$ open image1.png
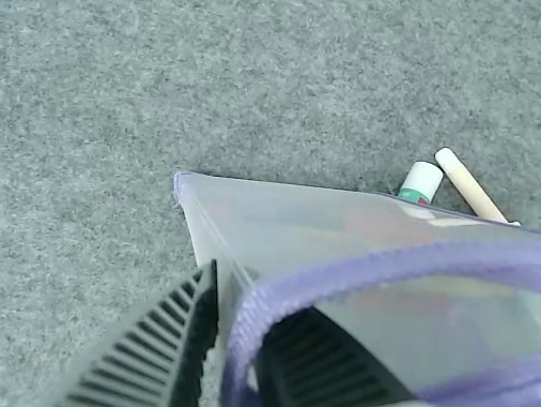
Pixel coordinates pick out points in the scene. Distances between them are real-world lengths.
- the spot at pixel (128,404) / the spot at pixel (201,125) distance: 24cm.
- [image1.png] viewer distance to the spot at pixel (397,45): 34cm.
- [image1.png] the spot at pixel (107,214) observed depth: 29cm.
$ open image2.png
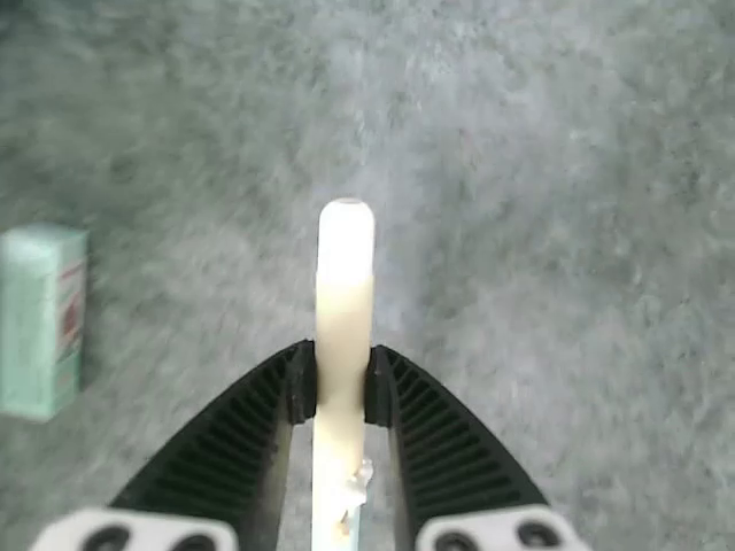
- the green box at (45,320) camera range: 15cm.
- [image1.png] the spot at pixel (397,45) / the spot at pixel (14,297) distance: 29cm.
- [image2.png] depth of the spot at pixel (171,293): 17cm.
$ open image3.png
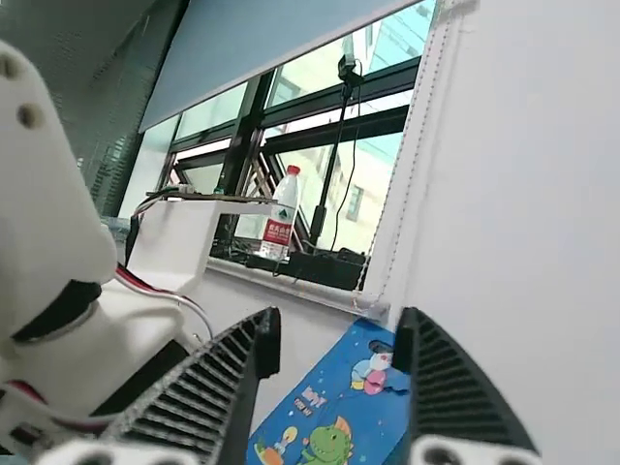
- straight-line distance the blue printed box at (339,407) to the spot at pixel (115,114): 232cm.
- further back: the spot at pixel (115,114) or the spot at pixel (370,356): The spot at pixel (115,114).
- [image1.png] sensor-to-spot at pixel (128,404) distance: 8cm.
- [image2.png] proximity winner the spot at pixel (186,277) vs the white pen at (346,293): The white pen at (346,293).
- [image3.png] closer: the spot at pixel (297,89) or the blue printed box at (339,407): The blue printed box at (339,407).
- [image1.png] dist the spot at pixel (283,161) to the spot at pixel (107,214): 11cm.
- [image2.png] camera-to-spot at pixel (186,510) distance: 8cm.
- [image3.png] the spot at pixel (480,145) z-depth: 61cm.
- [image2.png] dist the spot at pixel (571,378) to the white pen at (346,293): 10cm.
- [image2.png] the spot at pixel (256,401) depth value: 10cm.
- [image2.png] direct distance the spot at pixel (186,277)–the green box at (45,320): 4cm.
